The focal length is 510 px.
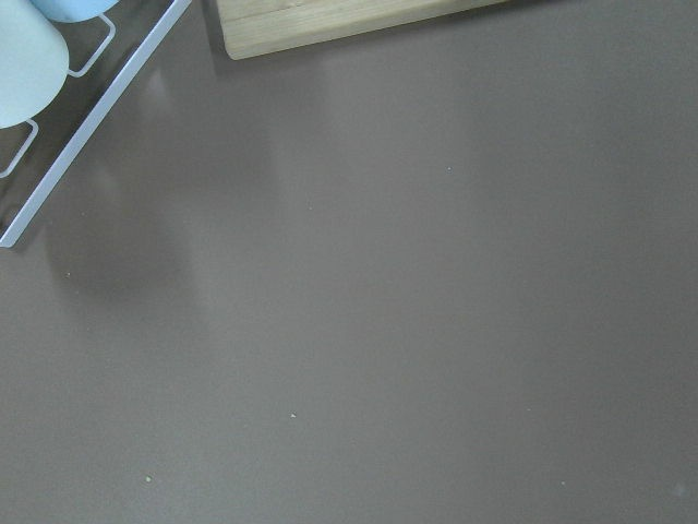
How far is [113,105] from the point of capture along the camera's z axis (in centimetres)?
36.1

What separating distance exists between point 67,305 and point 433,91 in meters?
0.298

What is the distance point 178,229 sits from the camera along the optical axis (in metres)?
0.357

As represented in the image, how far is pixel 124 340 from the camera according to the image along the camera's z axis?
13.99 inches

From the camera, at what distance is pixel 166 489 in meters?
0.351

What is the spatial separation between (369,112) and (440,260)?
0.375 ft

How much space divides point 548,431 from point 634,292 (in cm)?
11.2

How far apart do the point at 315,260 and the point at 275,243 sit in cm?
3.1

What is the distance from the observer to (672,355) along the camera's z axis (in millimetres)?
344

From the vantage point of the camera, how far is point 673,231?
0.347 m

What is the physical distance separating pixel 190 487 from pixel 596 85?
0.395 m

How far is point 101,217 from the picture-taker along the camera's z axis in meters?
0.358

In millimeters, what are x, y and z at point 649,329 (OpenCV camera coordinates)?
(204, 44, 345)

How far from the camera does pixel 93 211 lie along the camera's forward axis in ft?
1.177

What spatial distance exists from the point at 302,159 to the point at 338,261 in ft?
0.248

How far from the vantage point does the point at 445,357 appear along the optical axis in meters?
0.348

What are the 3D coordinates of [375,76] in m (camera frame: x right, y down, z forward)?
(0.018, -0.132, 0.356)

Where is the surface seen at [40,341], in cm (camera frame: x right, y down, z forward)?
(-21.8, 5.4, 35.7)
